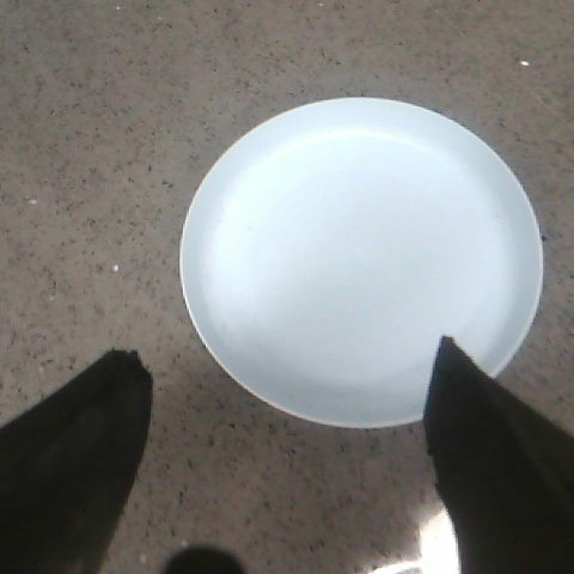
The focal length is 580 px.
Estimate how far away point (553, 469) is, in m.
0.075
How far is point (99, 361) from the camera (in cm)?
10.4
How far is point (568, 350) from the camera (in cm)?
29.0
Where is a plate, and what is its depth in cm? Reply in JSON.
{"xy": [360, 230], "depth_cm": 31.9}
